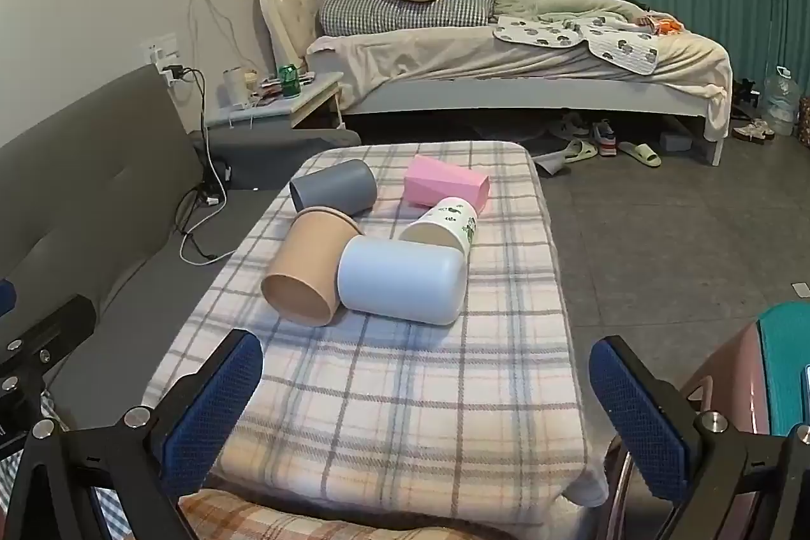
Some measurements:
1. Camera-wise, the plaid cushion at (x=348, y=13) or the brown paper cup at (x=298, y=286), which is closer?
The brown paper cup.
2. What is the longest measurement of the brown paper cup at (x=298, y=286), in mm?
About 117 mm.
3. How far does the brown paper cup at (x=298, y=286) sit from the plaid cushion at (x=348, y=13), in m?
About 1.749 m.
